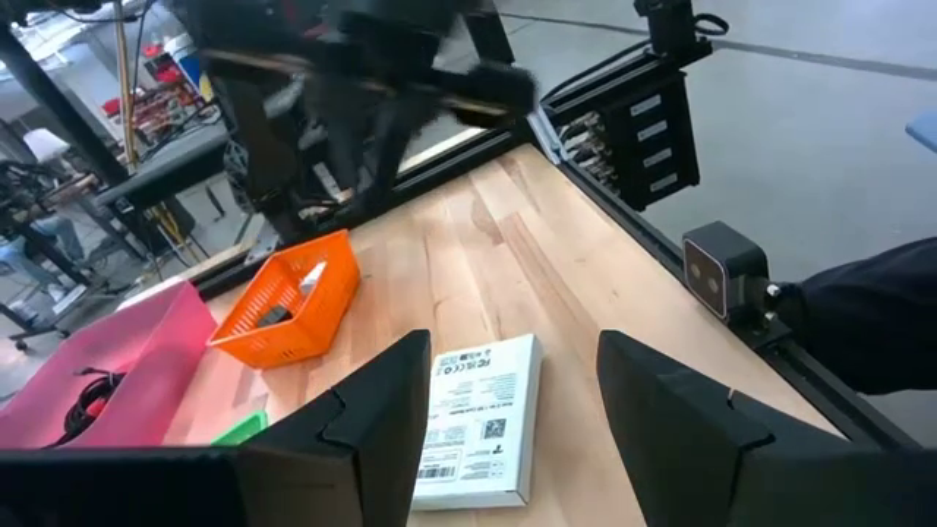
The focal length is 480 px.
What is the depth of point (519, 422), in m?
0.282
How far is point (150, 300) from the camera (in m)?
0.601
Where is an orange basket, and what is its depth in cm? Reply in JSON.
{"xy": [290, 341], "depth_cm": 44.1}
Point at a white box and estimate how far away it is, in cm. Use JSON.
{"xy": [473, 476], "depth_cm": 26.5}
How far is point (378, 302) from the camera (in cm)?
49.5
